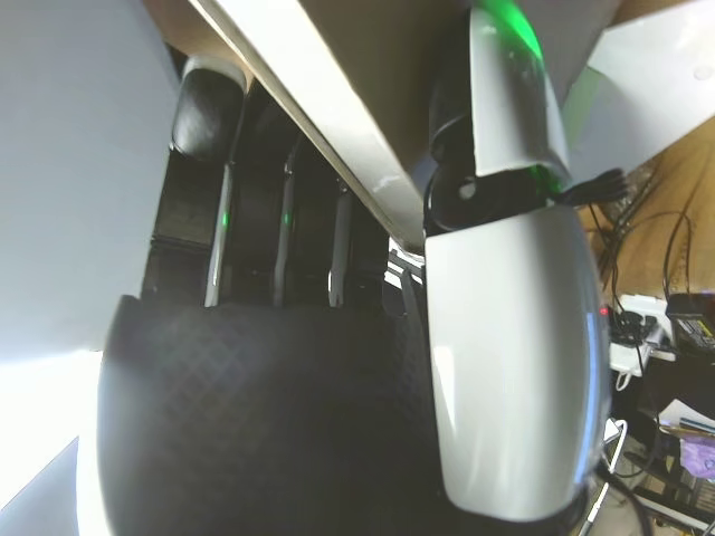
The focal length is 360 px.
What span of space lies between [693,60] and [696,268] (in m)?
0.395

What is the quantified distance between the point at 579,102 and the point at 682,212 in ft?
1.572

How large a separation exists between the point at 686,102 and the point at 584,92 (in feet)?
0.351

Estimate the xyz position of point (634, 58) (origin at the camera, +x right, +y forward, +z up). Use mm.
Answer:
(237, 288, 198)

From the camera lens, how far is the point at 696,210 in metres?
0.557

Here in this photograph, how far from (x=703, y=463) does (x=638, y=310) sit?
0.416 m

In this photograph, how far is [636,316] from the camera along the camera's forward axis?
620 mm

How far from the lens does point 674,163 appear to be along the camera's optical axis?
0.626 metres

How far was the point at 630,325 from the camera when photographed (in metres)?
0.636

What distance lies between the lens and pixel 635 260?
0.630 meters

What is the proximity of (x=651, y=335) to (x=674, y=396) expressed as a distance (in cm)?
17.4

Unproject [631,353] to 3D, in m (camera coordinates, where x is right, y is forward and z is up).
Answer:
(0.533, 0.673, -0.126)

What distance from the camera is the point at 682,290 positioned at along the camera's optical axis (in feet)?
1.771

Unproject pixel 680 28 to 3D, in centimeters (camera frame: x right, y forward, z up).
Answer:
(25.3, 25.7, 20.4)

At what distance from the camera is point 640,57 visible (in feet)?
0.937

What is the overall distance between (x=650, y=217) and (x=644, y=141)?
0.382 metres

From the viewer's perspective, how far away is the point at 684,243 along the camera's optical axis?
1.824ft

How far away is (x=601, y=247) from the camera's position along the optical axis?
28.79 inches
